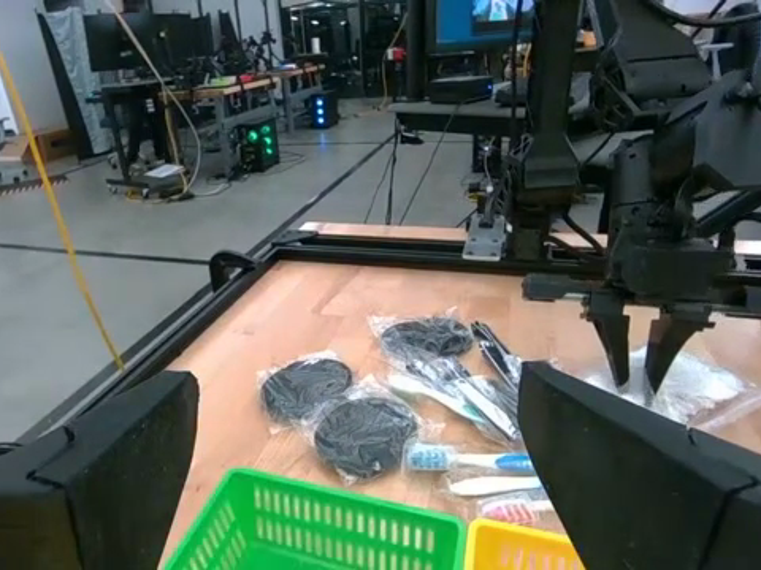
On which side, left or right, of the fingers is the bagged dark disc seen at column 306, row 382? left
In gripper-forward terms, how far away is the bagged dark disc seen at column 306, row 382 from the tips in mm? 340 millimeters
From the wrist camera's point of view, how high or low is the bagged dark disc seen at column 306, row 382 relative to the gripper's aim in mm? 198 millimeters down
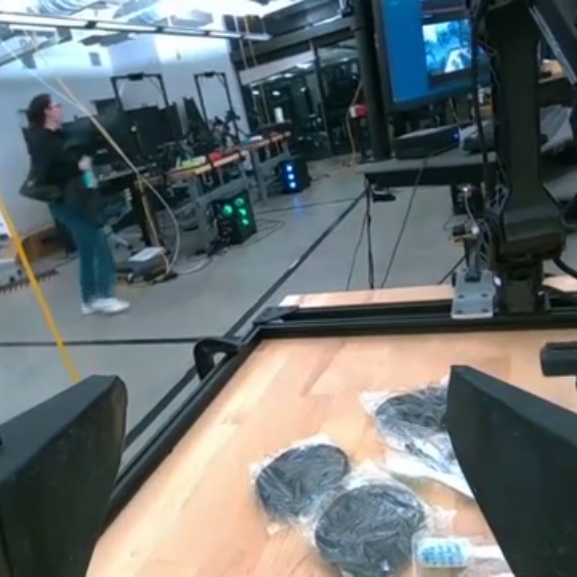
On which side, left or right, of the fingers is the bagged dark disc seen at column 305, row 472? right
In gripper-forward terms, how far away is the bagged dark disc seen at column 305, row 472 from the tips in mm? 300 millimeters
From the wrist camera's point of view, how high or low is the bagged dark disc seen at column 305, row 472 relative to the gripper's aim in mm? 265 millimeters down
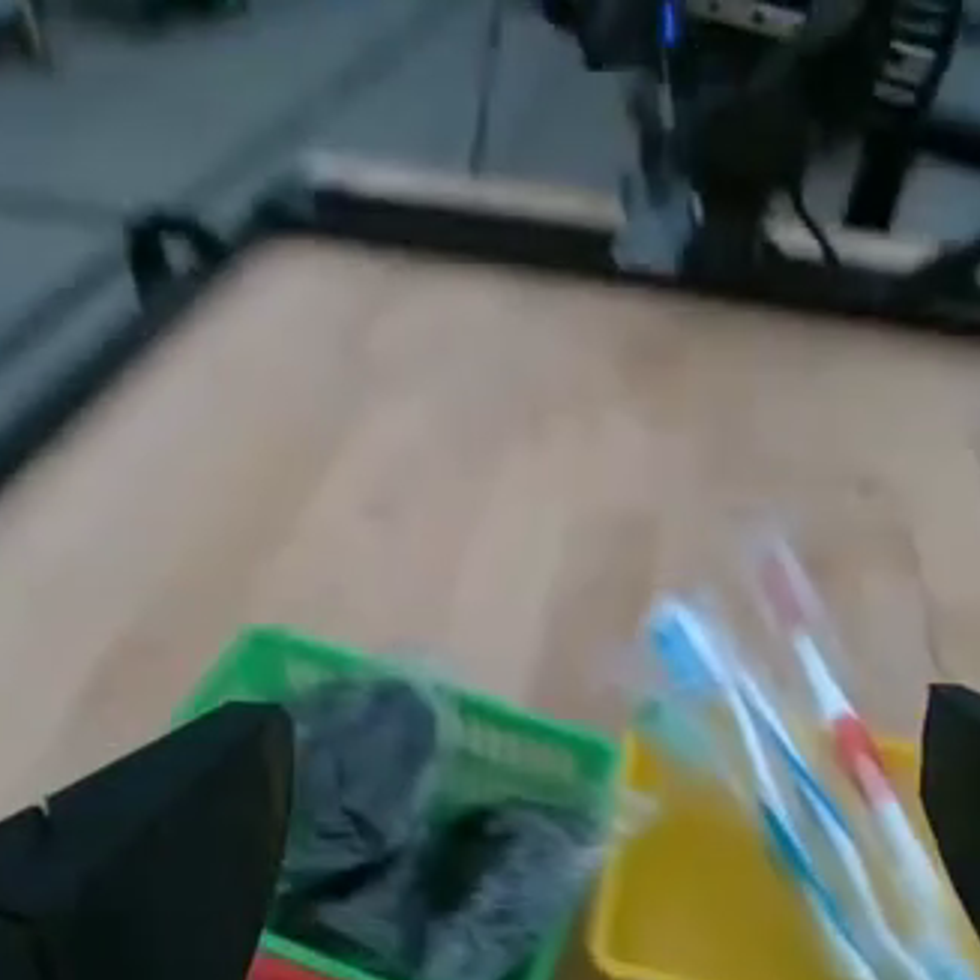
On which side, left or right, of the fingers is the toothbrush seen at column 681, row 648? right
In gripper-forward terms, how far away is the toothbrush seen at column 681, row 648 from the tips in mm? 211 millimeters
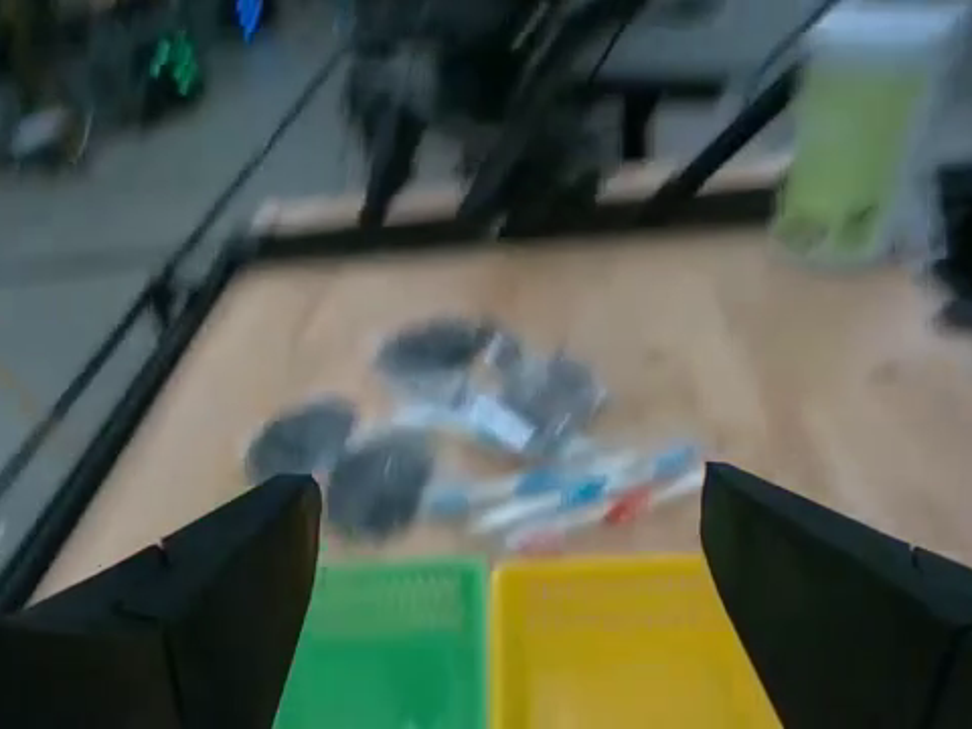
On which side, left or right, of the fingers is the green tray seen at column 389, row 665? left
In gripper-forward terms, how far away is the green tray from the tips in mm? 204 millimeters
